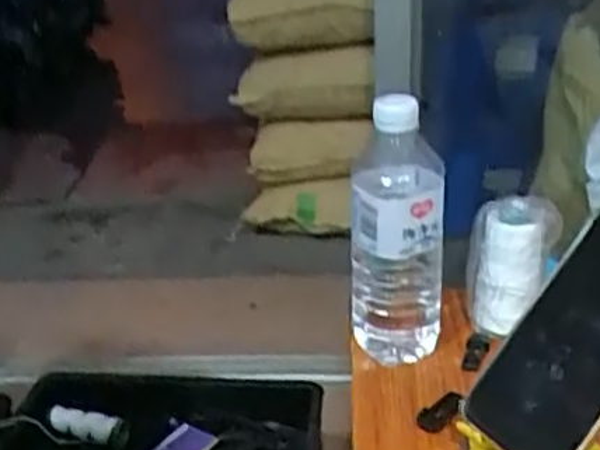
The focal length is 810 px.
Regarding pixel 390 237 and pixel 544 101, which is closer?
pixel 390 237

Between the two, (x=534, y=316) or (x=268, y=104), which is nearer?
(x=534, y=316)

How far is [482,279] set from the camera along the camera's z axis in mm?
665

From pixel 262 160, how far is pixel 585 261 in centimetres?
169.7

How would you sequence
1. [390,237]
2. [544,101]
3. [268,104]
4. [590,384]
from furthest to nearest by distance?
[268,104]
[544,101]
[390,237]
[590,384]

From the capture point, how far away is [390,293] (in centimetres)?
65.4

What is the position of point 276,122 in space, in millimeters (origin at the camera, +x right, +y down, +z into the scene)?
(-62, -275, 2194)

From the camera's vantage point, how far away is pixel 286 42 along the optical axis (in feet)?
8.069

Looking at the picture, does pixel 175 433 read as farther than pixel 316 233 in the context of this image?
No

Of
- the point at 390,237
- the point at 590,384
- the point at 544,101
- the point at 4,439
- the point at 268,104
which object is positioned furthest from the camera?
the point at 268,104

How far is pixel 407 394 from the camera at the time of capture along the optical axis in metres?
0.641

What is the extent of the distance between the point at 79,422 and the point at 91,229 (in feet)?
4.561

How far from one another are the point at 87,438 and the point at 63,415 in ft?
0.165

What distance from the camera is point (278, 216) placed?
2.267 metres

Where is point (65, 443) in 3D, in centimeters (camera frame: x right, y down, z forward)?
(-31.2, 29.1, 106.6)

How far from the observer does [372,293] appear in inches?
26.09

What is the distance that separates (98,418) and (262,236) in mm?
1202

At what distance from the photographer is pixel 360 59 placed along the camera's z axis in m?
1.813

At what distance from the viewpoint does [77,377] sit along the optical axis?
1191 millimetres

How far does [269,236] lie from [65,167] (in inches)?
34.72

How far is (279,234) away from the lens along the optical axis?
89.10 inches

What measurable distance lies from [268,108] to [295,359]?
66.3 centimetres

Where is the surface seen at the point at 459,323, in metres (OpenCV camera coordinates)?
(0.139, 0.086, 0.719)
